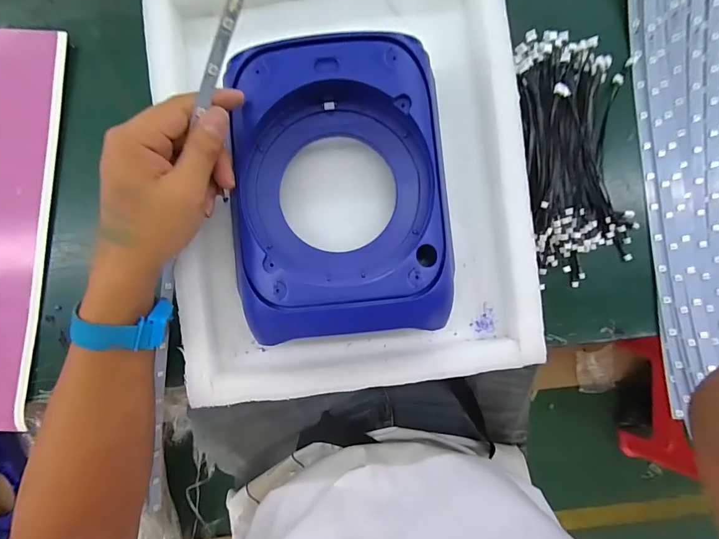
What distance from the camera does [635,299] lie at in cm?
35.5

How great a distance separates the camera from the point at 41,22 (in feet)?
1.097

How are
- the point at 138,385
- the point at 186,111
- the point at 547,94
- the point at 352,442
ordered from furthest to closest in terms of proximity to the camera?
the point at 352,442 > the point at 547,94 > the point at 138,385 > the point at 186,111

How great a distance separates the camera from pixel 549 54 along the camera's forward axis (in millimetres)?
335

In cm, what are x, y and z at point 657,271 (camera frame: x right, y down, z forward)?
(26.7, 0.2, 35.2)

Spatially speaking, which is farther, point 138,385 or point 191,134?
point 138,385

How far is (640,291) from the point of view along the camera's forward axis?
35.6 centimetres

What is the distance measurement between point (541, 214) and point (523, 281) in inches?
2.70

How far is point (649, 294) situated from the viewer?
0.354 m

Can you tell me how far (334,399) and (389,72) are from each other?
36.9cm

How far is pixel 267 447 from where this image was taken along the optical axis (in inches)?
16.72

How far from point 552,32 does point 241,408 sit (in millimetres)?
484

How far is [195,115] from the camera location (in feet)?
0.790

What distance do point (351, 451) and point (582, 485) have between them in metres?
0.960

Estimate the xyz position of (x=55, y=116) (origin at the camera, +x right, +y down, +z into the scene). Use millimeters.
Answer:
(-279, -141, 319)

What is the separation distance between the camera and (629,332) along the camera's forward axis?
1.154ft

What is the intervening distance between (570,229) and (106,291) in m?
0.367

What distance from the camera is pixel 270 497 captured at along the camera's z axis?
361 mm

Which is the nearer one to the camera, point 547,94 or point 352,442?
point 547,94

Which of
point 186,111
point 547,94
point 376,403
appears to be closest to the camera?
point 186,111

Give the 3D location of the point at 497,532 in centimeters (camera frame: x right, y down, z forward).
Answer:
(10.2, 19.7, 28.1)

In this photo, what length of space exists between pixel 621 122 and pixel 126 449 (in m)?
0.505

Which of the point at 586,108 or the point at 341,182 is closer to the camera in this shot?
the point at 341,182
